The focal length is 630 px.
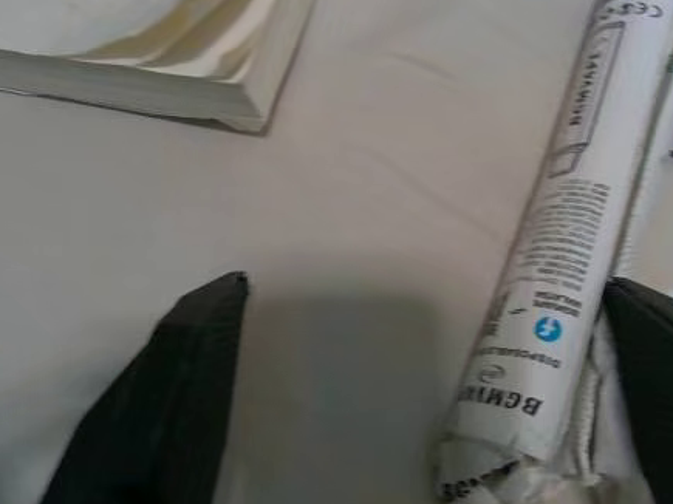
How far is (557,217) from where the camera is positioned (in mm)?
116

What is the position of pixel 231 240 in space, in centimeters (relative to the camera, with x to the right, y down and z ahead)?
(-2.0, -0.2, 12.1)

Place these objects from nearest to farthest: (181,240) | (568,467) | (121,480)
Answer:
1. (121,480)
2. (568,467)
3. (181,240)

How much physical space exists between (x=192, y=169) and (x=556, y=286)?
0.239ft

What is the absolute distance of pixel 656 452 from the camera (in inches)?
3.27

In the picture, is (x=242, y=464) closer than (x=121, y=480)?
No

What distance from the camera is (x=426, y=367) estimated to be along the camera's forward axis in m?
0.109

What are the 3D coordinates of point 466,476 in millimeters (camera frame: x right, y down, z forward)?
(20, 35, 98)

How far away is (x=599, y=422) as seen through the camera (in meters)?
0.097

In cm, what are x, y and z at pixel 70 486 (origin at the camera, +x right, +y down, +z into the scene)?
(-2.7, 2.4, 6.6)

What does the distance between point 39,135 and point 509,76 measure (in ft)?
0.325

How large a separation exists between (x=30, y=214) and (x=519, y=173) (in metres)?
0.096

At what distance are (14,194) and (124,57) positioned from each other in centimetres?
3.4

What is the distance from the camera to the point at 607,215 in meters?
0.114

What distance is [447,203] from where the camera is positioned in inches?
4.80

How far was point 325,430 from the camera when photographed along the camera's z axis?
107mm

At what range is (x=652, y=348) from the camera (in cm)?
8.6

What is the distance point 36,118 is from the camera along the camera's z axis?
130 millimetres

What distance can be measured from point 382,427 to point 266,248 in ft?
0.127

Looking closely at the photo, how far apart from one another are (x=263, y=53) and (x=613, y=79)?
73 mm

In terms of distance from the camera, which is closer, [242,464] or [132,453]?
[132,453]

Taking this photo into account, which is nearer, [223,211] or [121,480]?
[121,480]

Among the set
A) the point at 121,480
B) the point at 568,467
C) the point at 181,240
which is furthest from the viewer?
the point at 181,240
